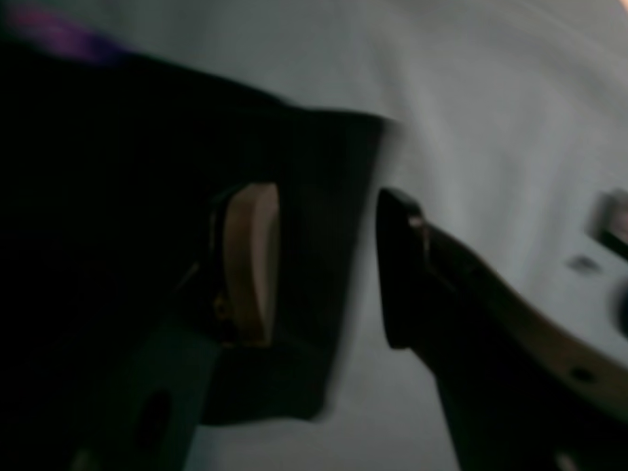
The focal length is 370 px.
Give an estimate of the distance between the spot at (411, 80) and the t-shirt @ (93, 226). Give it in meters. About 0.214 meters, straight-line.
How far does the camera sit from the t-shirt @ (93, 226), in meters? About 0.182 meters.
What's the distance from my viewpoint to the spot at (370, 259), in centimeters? Somewhere near 24.2 centimeters.
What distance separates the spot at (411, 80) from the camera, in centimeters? 25.3 centimeters.
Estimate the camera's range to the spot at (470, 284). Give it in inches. That's 2.8 inches.
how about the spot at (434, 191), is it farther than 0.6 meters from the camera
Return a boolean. False
